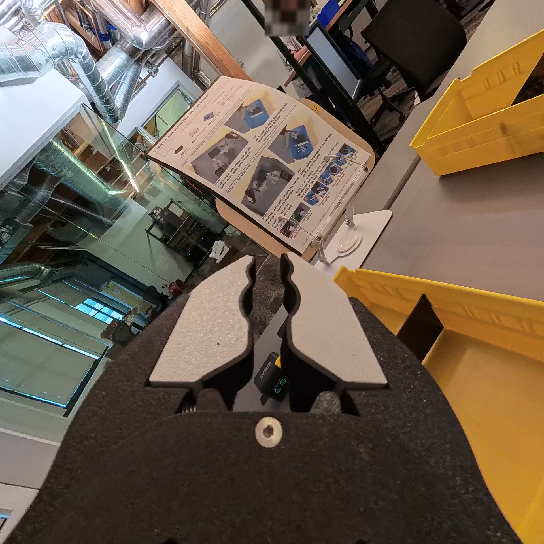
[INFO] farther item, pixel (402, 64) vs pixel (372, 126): pixel (372, 126)
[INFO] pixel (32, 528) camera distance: 0.04m
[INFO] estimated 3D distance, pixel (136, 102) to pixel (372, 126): 3.31m
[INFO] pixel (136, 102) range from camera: 3.30m
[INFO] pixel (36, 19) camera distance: 1.79m
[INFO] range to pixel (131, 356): 0.07m
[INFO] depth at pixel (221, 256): 3.54m
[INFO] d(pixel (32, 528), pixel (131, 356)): 0.03m
